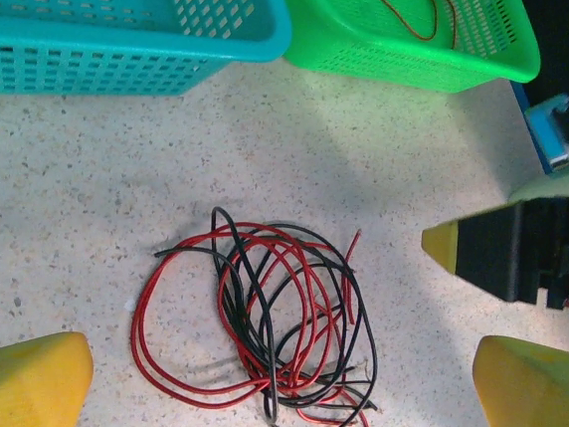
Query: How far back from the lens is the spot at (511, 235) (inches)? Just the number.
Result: 9.1
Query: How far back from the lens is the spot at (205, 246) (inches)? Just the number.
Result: 11.4
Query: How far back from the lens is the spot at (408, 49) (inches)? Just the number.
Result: 13.2
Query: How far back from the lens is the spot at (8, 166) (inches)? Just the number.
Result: 9.3
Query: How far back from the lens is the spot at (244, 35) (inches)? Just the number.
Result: 10.5
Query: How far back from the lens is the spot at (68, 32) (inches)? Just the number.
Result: 6.8
